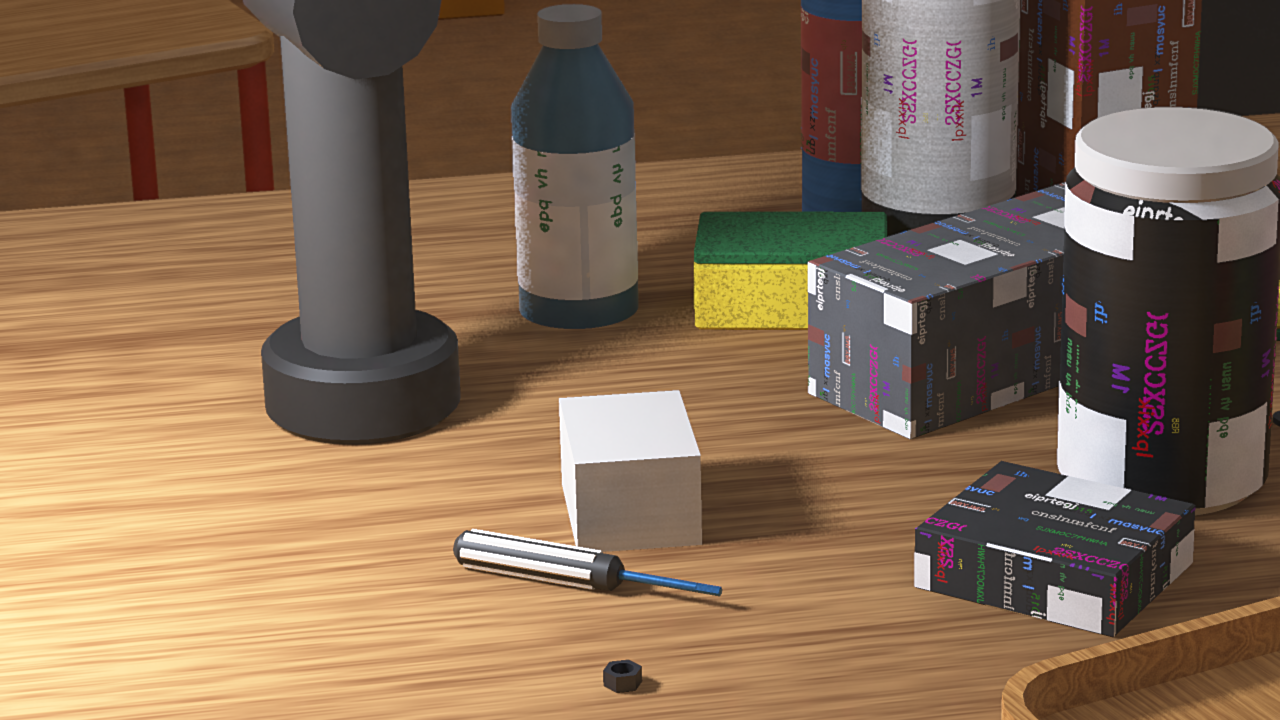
1. The bottle located at (574, 179) further away than the jar located at (1170, 305)?
yes
2. What's the distance from my viewpoint to the sponge located at (768, 263)?
4.9 feet
3. Say the depth of the block located at (630, 471).
4.2 feet
4. How far is the bottle located at (574, 179) located from the block located at (630, 471)?
0.8 feet
